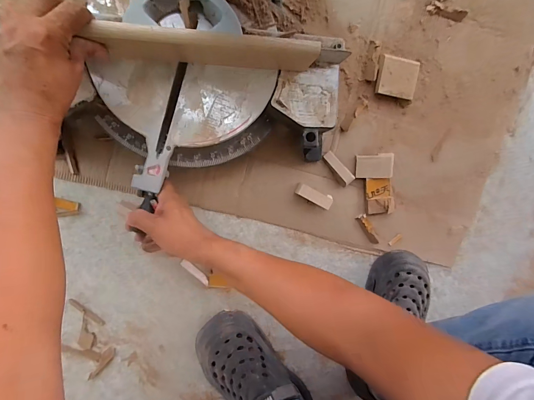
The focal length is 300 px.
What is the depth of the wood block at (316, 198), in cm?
54.9
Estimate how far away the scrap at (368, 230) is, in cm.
58.1
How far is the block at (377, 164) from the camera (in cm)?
55.9
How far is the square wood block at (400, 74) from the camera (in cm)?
53.9
